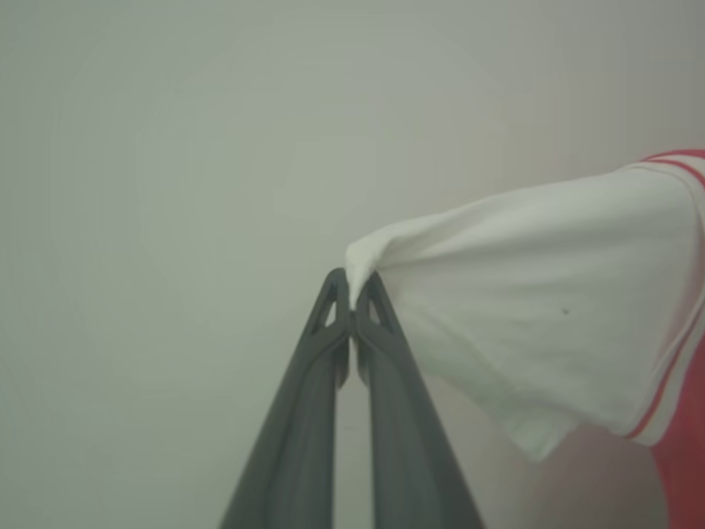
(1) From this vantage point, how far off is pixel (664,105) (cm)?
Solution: From where the picture was taken, pixel (664,105) is about 31.0 cm away.
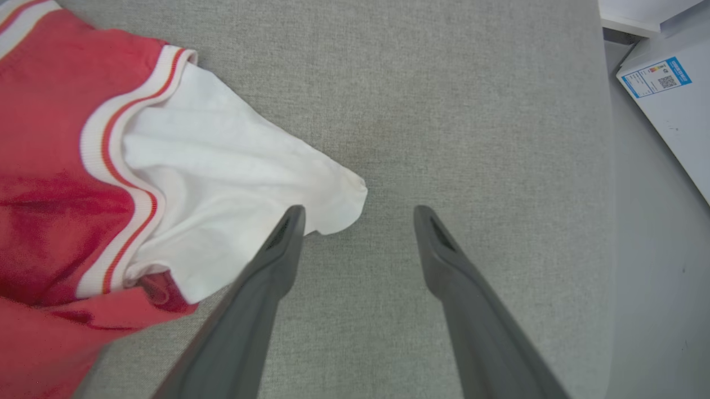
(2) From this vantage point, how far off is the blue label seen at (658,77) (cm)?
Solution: From where the picture was taken, the blue label seen at (658,77) is about 56.5 cm away.
